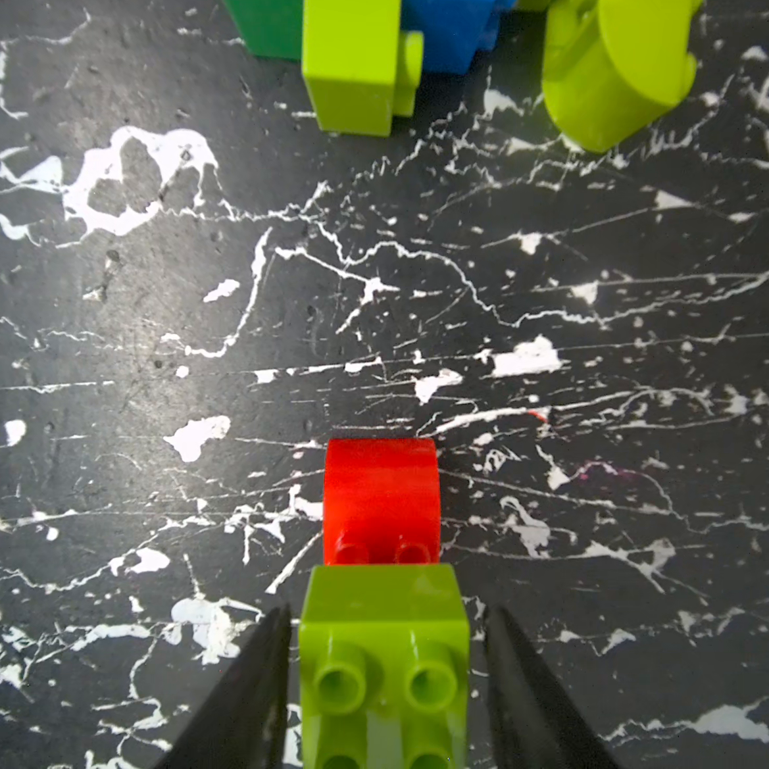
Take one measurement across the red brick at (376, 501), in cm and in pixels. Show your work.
Real span ≈ 3.0 cm
Edges: (323, 502), (440, 500)
Span in the image = √((440 - 323)² + (502 - 500)²) = 117 px
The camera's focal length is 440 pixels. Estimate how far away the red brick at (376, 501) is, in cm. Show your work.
Depth = focal length · real span / span in the image = 440 · 3.0 / 117 = 11.3 cm
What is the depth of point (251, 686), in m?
0.071
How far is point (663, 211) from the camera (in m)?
0.126
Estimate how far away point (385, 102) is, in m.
0.098
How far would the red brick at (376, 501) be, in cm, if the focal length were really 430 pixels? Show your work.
Depth = focal length · real span / span in the image = 430 · 3.0 / 117 = 11.0 cm
